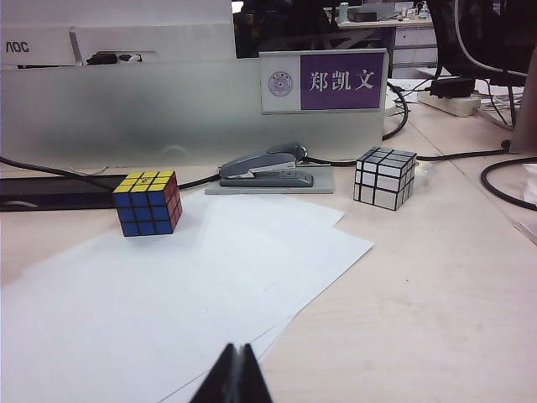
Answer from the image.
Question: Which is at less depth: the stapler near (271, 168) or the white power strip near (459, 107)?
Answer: The stapler, I think.

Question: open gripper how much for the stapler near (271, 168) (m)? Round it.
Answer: The stapler near (271, 168): about 0.05 meters.

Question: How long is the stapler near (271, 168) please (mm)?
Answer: About 107 millimeters, I think.

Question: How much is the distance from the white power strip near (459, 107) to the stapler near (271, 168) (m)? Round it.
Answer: Roughly 0.50 meters in a straight line.

